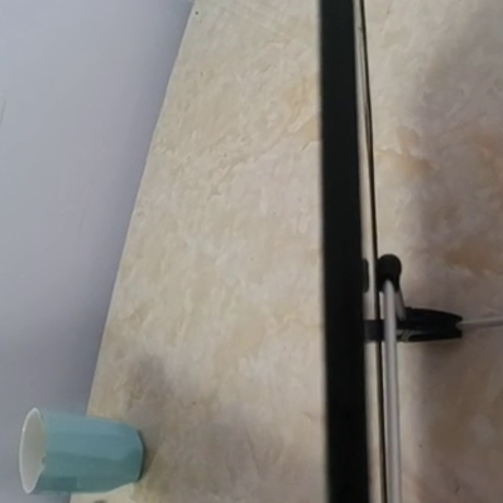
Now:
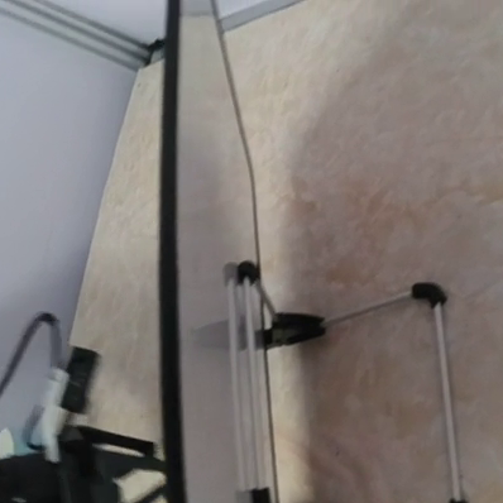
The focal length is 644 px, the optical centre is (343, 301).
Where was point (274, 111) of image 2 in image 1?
[372, 45]
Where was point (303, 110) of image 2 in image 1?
[413, 44]
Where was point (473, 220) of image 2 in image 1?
out of view
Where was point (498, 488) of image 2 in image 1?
out of view
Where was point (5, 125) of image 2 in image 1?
[41, 57]
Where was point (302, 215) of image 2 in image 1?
[412, 177]
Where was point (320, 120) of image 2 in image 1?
[436, 58]
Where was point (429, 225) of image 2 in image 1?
out of view
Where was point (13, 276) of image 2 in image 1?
[47, 228]
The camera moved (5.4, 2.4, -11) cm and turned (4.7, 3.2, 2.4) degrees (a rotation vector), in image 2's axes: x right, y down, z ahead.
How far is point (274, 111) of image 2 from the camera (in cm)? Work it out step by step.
In image 1: (372, 45)
Lens distortion: too large to triangulate
Depth ≈ 60.8 cm
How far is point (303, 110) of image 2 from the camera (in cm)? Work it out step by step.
In image 1: (413, 44)
Lens distortion: too large to triangulate
Depth ≈ 57.3 cm
